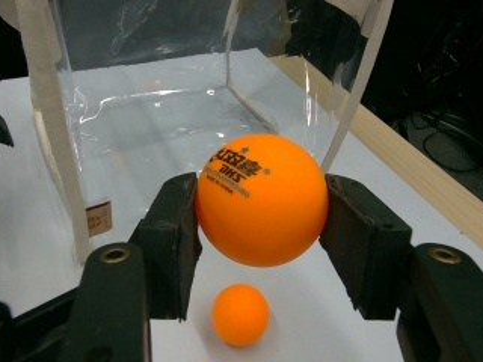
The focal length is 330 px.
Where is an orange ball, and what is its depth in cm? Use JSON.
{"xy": [261, 189], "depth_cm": 7.0}
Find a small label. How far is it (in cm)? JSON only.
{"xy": [98, 213], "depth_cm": 22.4}
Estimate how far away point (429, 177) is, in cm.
41.8
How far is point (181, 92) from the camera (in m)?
0.43
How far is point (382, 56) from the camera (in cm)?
141.1
